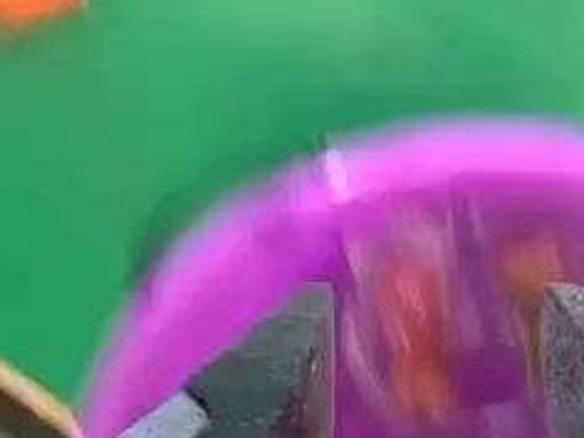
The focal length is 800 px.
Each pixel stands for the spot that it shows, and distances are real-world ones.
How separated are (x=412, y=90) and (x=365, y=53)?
0.020 meters

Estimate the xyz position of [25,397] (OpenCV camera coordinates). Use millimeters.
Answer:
(-101, 68, 326)

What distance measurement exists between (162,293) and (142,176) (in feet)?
0.469

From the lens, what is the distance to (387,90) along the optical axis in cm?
27.1

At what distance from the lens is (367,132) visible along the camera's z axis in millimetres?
276

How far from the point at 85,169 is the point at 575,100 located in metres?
0.174

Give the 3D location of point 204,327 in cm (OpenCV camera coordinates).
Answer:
(-1.7, 2.1, 16.2)

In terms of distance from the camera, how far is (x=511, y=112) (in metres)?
0.265

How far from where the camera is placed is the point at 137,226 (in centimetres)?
30.0

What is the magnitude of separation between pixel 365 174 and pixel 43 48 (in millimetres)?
188

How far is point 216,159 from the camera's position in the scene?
11.36 inches

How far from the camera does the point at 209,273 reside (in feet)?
0.504

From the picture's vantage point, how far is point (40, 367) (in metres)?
0.322

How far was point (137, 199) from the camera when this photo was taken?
0.298 m

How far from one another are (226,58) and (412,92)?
0.212ft

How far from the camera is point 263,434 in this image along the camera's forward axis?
68 mm

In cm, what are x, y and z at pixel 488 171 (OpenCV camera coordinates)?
(3.5, -0.8, 13.9)
